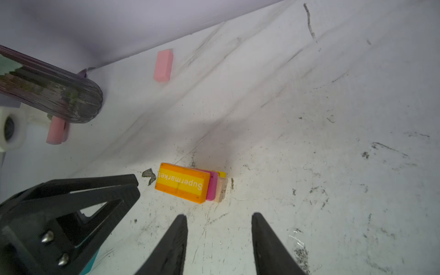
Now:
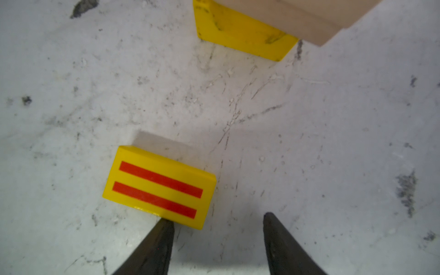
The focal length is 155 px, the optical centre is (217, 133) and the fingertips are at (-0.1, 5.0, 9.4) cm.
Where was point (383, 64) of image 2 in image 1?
[275, 185]
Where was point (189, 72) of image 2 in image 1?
[188, 202]
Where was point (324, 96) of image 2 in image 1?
[247, 206]
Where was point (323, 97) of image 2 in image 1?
[246, 207]
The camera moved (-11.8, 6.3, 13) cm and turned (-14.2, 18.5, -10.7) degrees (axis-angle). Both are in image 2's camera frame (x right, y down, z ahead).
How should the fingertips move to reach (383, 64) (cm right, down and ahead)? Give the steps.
In image 1: (275, 185)
Lens distortion: small
Corrected for the turn = (275, 185) rotated by (14.2, -18.5, 10.7) degrees = (215, 147)
Shift in x = 215 - 383 = -168 px
Pixels from centre = 215 - 217 = -2 px
Depth = (focal length × move right - pixels from centre × move ahead) / shift = (155 × (-11.8) - (-2) × 13) / (-168) = (-1829 - (-26)) / (-168) = -1803 / (-168) = 10.7 cm
Right of the camera ≈ 11.6 cm
Down from the camera ≈ -4.5 cm
From the fingertips = (right, down, depth) - fingertips = (11.6, -4.5, 10.7) - (-0.1, 5.0, 9.4) = (11.7, -9.5, 1.3) cm
Would closing now pinch that exact spot? no
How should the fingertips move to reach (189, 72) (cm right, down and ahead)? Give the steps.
In image 1: (188, 202)
Lens distortion: small, but non-square pixels can throw off triangulation
Estimated depth ≈ 10.3 cm
Right of the camera ≈ -1.8 cm
Down from the camera ≈ -3.8 cm
From the fingertips = (right, down, depth) - fingertips = (-1.8, -3.8, 10.3) - (-0.1, 5.0, 9.4) = (-1.7, -8.8, 0.9) cm
Would closing now pinch that exact spot? no
